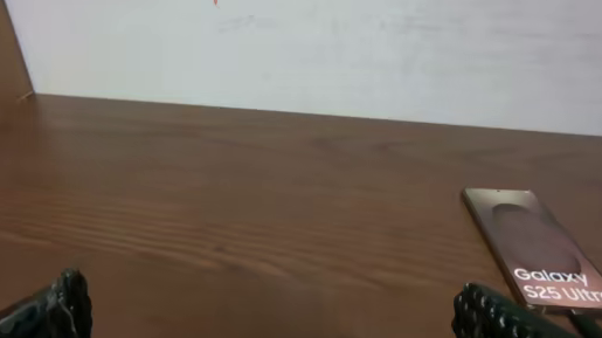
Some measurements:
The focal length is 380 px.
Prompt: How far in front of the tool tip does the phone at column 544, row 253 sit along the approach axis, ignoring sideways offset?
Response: 19.9 centimeters.

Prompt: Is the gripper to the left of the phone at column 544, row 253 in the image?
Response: Yep.

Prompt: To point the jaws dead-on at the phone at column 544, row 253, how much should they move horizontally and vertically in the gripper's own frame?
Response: Right: 23.8 centimeters / down: 14.3 centimeters.

